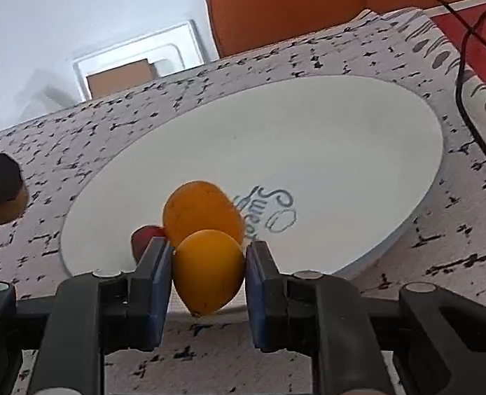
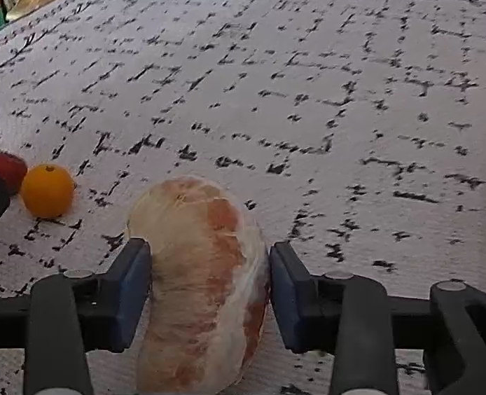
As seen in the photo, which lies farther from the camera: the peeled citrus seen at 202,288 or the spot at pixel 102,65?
spot at pixel 102,65
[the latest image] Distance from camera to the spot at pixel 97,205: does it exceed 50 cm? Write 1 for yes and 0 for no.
0
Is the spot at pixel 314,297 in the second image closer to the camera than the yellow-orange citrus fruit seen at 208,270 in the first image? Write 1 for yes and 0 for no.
1
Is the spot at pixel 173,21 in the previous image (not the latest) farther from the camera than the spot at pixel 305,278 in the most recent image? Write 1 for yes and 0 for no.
1
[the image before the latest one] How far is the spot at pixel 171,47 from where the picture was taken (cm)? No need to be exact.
174
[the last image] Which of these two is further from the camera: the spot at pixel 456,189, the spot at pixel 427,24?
spot at pixel 427,24
